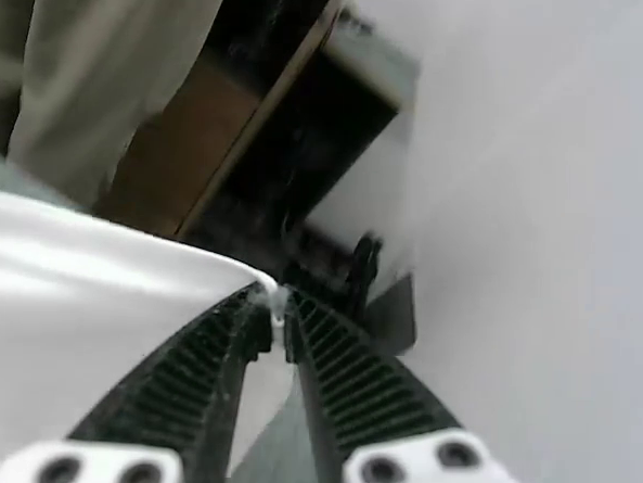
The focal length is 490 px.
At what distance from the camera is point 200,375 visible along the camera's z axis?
96mm

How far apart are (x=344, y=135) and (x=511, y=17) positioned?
0.55m

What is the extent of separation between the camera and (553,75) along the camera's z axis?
1125 mm

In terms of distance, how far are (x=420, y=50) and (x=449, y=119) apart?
22.3 centimetres

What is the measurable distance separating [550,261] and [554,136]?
30.7 centimetres

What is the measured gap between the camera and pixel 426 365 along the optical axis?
3.046 feet

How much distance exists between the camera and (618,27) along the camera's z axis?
1.02 meters

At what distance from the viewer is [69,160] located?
1.945ft

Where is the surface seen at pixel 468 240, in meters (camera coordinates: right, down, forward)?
(0.306, -0.002, 1.028)

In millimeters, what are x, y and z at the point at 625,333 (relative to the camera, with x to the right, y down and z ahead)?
(397, 120, 657)

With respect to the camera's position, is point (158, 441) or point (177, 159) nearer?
point (158, 441)

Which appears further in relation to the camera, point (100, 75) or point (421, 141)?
point (421, 141)

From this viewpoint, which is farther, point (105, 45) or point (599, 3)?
point (599, 3)

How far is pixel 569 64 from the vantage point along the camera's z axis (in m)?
1.10

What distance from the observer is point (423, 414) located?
8.8 cm

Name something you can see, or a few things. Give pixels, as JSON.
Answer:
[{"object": "white shirt", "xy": [69, 333]}]

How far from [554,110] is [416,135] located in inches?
11.65

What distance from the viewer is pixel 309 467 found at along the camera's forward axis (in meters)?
0.37
